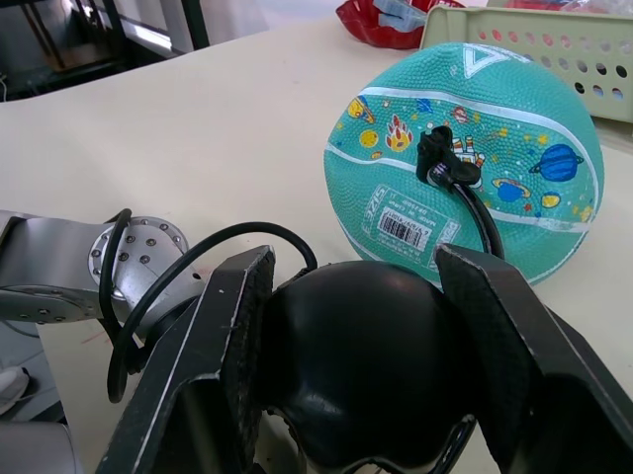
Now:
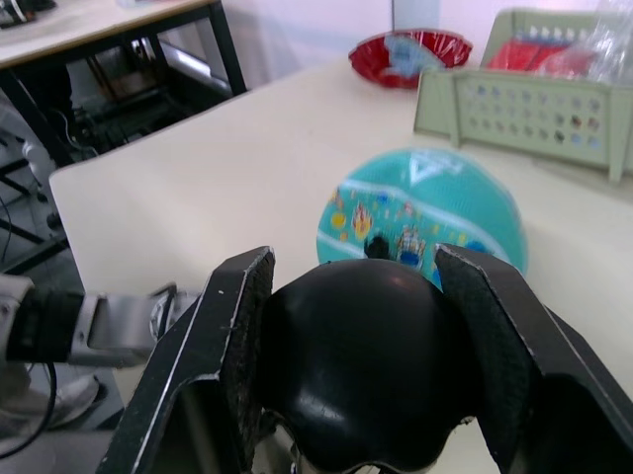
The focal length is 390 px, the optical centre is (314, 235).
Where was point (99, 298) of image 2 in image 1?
[14, 219]
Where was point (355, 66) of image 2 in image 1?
[344, 20]
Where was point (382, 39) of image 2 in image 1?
out of view
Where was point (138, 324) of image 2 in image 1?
[72, 258]
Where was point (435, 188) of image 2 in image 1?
[499, 79]
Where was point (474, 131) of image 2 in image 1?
hidden
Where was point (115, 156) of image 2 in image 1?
[56, 97]
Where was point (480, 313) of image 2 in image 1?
on the gripper
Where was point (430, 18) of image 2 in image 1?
out of view
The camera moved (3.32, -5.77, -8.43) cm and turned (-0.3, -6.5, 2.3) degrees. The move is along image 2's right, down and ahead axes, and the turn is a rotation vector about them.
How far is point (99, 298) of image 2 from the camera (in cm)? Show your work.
Same point in image 1: (14, 219)
Lens distortion: small
Without the rotation = (14, 219) rotated by (0.3, 6.5, -2.3) degrees = (79, 229)
Disparity in y = 229 - 298 = -69 px
Pixels from centre = 229 - 235 = -6 px
Depth = (focal length × move down - pixels from centre × move ahead) / disparity = (390 × (-5.77) - (-6) × (-8.43)) / (-69) = (-2250.3 - 50.58) / (-69) = -2300.88 / (-69) = 33.3 cm
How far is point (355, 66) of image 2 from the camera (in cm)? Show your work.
Same point in image 1: (344, 20)
Lens distortion: small
Without the rotation = (344, 20) rotated by (0.3, 6.5, -2.3) degrees = (380, 12)
Disparity in y = 12 - 66 = -54 px
Pixels from centre = 12 - 235 = -223 px
Depth = (focal length × move down - pixels from centre × move ahead) / disparity = (390 × (-5.77) - (-223) × (-8.43)) / (-54) = (-2250.3 - 1879.89) / (-54) = -4130.19 / (-54) = 76.5 cm
